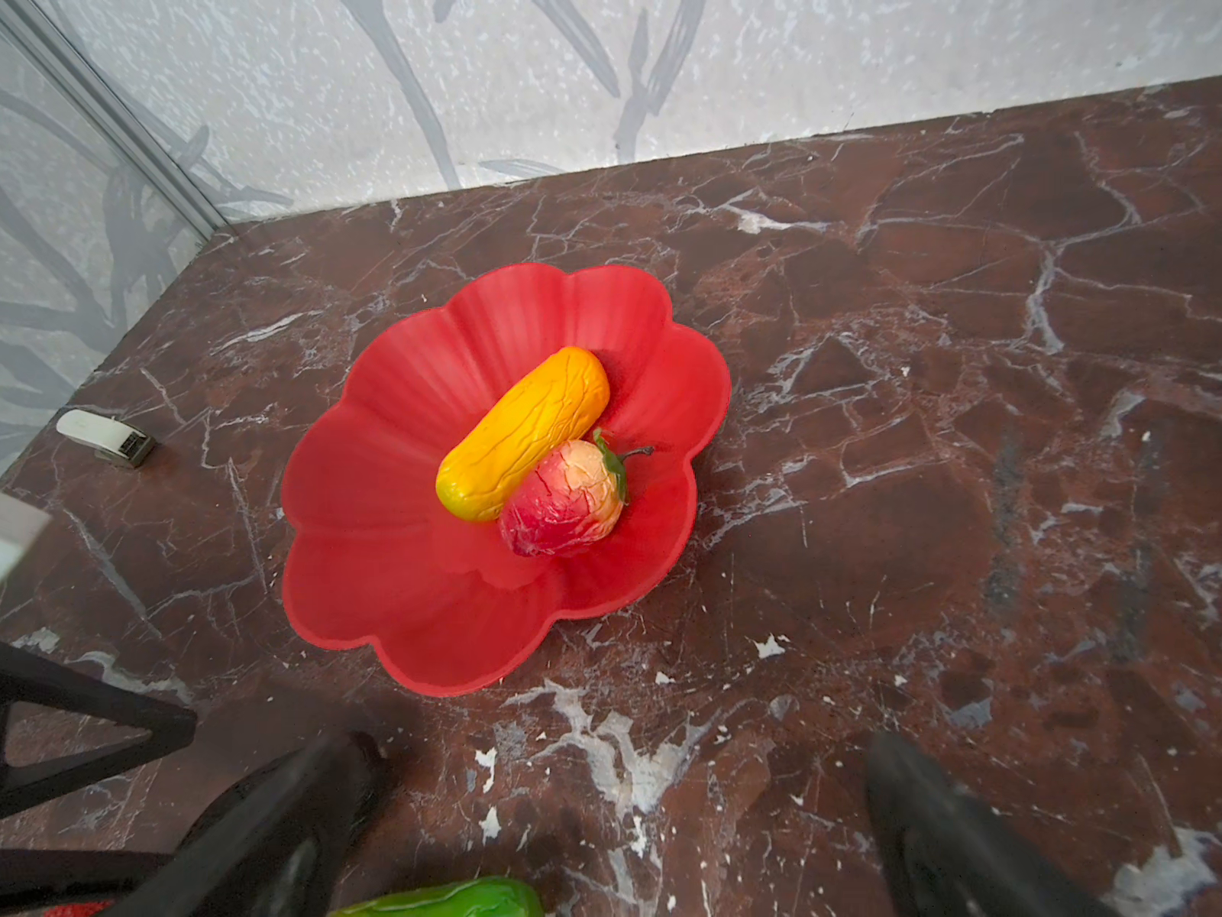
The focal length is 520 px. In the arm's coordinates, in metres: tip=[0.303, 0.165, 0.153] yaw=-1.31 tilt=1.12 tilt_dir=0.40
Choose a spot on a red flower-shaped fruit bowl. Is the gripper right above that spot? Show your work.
Red flower-shaped fruit bowl: pixel (406, 581)
Where the gripper would land: (702, 815)
Gap right in the picture ≈ -0.149 m
Gap up in the picture ≈ 0.106 m
Picture right, in the arm's axes = (cos(yaw), sin(yaw)) = (cos(-1.31), sin(-1.31)) = (0.258, -0.966)
Picture up, in the arm's axes = (-sin(yaw), cos(yaw)) = (0.966, 0.258)
Move = gap right × picture right + gap up × picture up = -0.149 × (0.258, -0.966) + 0.106 × (0.966, 0.258) = (0.064, 0.171) m
New position = tip + move = (0.303, 0.165) + (0.064, 0.171) = (0.367, 0.336) m
Length of the move = √(0.064² + 0.171²) = 0.183 m
Lined up (within 0.02 m)? 0.183 ≥ 0.02, so no
